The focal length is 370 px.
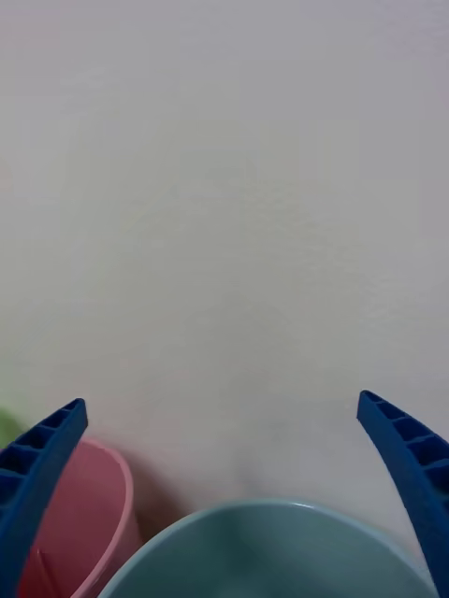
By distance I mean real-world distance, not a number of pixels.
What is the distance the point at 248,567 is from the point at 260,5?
291 mm

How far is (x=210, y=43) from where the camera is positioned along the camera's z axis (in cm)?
17.3

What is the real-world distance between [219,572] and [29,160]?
0.938 feet

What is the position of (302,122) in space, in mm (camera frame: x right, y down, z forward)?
(37, -82, 166)

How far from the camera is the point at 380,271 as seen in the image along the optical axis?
17.1 cm

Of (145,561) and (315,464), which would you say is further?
(315,464)

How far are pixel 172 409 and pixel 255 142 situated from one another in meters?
0.18

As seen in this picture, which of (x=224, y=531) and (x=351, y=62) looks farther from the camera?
(x=224, y=531)

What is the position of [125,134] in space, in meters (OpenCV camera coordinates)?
(-0.054, -0.096, 0.208)

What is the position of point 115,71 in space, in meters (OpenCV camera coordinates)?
(-0.058, -0.126, 0.199)

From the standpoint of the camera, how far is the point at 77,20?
200mm

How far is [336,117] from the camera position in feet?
0.52

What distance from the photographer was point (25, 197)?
260mm

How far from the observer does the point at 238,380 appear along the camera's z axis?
22.7cm

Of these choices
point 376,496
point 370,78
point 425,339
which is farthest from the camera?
point 376,496

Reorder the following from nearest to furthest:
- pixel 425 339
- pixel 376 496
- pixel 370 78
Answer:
pixel 370 78 < pixel 425 339 < pixel 376 496

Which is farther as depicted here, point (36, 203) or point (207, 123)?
point (36, 203)

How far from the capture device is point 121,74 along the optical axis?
19.8 centimetres

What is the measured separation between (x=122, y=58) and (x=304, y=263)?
5.78 inches

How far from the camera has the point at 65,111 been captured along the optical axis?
221 mm

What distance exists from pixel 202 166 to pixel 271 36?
0.07 meters

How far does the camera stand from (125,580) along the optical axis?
0.18 m

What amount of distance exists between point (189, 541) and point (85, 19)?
0.29m
